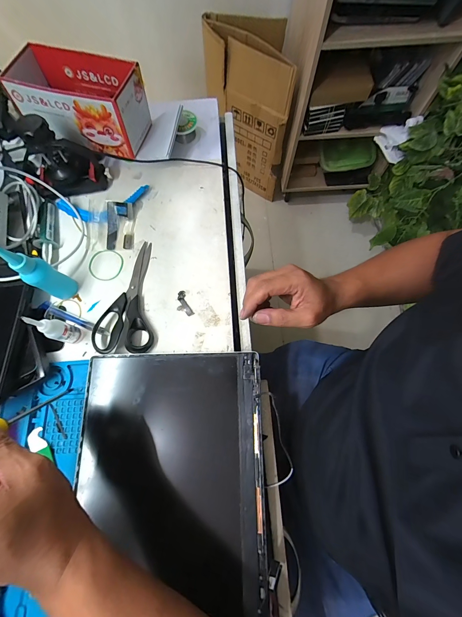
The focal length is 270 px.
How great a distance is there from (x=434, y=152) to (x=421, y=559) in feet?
3.274

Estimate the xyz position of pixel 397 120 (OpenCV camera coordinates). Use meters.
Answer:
(0.556, -0.630, 0.907)

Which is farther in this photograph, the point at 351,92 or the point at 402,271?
the point at 351,92

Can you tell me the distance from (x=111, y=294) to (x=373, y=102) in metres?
1.037

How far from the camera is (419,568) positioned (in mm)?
212

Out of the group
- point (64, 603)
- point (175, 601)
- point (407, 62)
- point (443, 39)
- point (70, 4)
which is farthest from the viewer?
point (70, 4)

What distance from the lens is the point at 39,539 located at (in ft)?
0.663

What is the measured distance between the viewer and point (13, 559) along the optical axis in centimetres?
19.3

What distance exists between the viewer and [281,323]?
337 millimetres

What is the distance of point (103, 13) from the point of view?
3.143ft

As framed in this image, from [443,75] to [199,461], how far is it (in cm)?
112.6

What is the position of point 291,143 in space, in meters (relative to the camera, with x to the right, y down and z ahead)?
(0.222, -0.610, 1.003)

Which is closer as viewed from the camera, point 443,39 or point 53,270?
point 53,270

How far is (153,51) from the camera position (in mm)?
1099

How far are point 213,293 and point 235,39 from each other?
0.960m

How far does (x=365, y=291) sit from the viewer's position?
1.298 feet

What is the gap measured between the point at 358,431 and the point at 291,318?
155mm

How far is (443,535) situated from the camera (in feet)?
0.657

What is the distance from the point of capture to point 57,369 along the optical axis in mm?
374

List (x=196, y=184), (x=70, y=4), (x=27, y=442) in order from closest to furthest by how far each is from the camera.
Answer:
(x=27, y=442)
(x=196, y=184)
(x=70, y=4)

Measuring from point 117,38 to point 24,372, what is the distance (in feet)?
4.356

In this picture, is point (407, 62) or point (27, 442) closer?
point (27, 442)

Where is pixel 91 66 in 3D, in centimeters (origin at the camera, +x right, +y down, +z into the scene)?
(-22.1, -38.2, 42.8)
